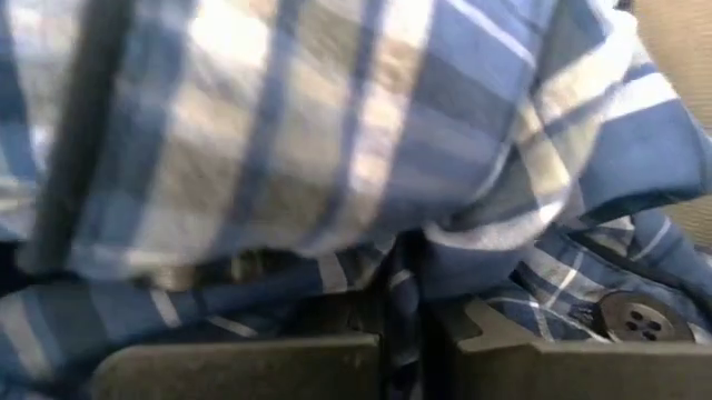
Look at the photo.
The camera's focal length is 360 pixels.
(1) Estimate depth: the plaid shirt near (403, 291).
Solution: 0.077 metres
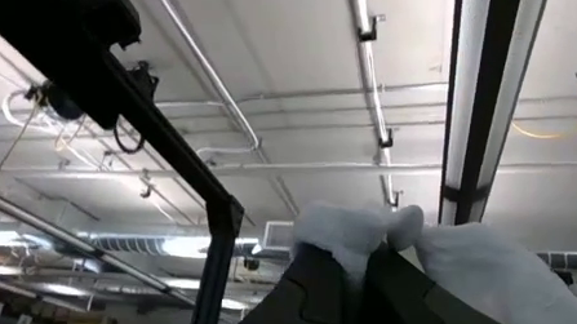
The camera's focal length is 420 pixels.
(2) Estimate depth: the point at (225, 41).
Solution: 2.275 metres
